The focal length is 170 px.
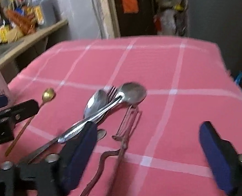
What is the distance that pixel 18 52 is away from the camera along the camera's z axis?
1.851ft

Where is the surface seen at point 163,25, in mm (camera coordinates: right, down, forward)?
(380, -670, 1422)

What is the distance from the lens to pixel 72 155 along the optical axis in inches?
3.19

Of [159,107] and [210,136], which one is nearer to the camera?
[210,136]

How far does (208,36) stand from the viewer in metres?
0.90

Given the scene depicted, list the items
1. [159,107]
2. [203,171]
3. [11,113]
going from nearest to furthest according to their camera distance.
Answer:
[203,171] < [11,113] < [159,107]

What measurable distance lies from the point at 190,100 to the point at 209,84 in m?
0.04

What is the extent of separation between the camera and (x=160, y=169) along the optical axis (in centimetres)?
13.4

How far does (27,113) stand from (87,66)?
17.4cm

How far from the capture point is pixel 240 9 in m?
0.70

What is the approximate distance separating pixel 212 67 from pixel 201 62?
0.02 meters

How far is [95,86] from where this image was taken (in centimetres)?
27.0

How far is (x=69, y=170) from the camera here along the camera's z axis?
74 mm

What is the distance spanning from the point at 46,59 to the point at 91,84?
19.2cm

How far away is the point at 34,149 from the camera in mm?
201

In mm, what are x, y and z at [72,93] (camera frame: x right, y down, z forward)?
(-80, -6, 272)

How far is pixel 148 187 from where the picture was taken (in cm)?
12.4

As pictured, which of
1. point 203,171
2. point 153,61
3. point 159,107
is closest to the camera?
point 203,171

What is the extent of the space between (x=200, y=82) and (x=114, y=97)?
11.5 centimetres

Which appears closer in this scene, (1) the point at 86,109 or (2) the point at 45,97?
(1) the point at 86,109

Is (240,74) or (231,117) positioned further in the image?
(240,74)

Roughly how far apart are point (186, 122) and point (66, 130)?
151 mm

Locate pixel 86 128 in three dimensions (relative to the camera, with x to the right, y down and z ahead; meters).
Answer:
(-0.022, 0.019, 0.105)
